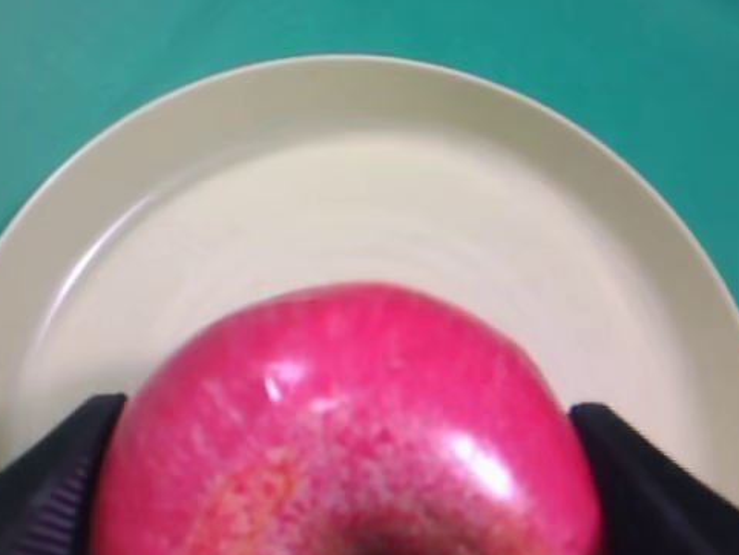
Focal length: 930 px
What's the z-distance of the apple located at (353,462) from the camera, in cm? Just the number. 9
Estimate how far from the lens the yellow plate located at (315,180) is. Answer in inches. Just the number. 9
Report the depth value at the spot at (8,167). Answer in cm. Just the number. 23
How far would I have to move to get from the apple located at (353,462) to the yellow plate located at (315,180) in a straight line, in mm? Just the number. 145
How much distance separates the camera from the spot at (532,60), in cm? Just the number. 26
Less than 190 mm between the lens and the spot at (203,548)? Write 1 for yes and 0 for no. 1
